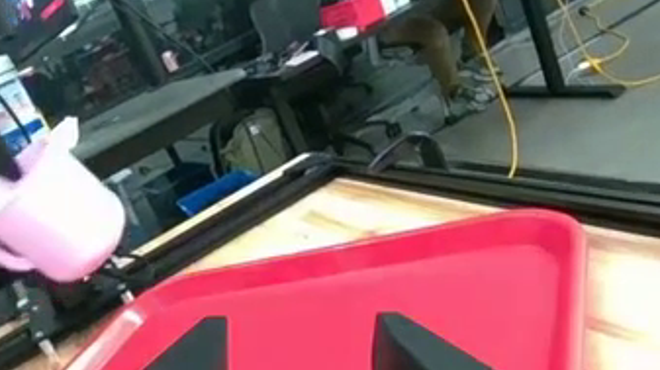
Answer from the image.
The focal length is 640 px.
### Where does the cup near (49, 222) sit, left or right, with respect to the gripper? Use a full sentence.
From the hand's current position, the cup near (49, 222) is to the left.

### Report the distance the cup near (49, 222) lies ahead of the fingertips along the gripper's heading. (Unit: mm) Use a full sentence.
Along where the gripper points, the separation between its tips and the cup near (49, 222) is 333 mm.

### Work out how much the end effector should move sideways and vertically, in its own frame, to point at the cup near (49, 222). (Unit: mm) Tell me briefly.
You'd move 146 mm left and 98 mm down.

